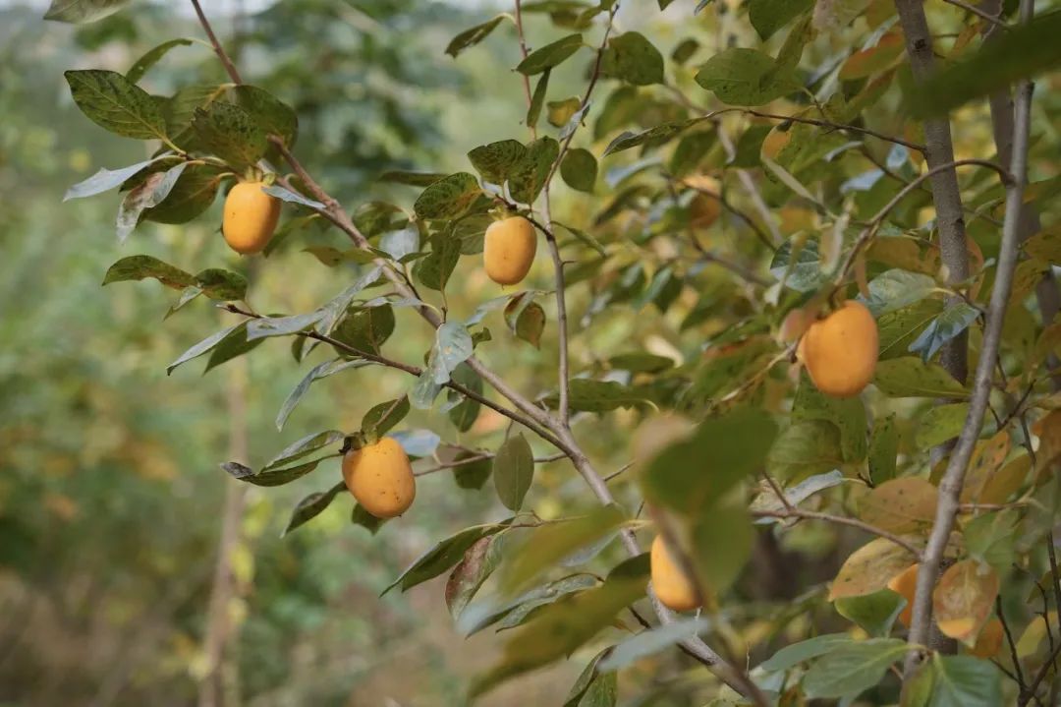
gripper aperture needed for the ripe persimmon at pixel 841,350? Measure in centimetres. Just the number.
4.9
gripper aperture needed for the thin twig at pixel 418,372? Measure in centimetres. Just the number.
0.5
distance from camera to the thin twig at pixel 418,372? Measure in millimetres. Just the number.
1115
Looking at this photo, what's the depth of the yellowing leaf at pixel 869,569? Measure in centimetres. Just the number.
101.8
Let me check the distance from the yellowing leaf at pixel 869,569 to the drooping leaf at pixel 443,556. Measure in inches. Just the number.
12.2
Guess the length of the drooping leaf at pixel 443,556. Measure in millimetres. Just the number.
107
